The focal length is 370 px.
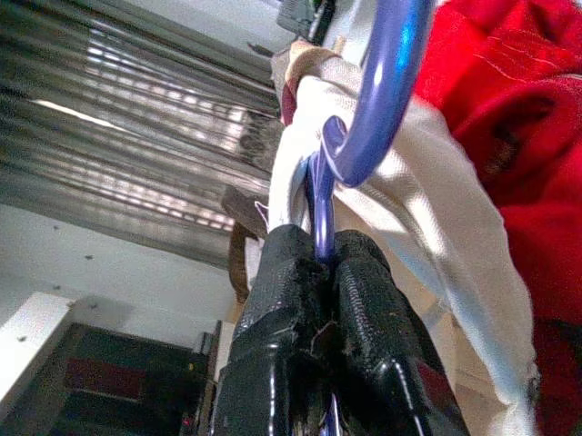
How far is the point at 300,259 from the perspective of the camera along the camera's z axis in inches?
2.92

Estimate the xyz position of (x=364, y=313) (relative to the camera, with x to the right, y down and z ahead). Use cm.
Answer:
(1.2, 1.7, 6.4)

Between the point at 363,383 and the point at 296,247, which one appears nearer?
the point at 363,383

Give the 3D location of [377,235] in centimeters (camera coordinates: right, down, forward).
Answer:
(2.7, 0.6, 11.7)

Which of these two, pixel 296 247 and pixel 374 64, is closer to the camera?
pixel 374 64

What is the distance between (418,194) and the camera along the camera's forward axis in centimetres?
11.1

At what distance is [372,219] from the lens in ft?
0.38

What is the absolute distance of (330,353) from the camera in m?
0.06

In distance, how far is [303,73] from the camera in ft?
0.55

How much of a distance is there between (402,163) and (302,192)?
0.03 metres

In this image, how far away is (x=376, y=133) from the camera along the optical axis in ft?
0.18

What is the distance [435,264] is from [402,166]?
31 millimetres

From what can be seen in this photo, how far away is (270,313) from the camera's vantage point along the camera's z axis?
2.48 inches

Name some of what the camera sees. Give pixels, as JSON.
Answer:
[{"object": "purple plastic hanger", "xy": [391, 82]}]

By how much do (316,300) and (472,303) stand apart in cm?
6.0

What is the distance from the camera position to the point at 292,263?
7.3 centimetres

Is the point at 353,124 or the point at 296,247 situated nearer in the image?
the point at 353,124

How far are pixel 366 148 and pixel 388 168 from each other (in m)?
0.06
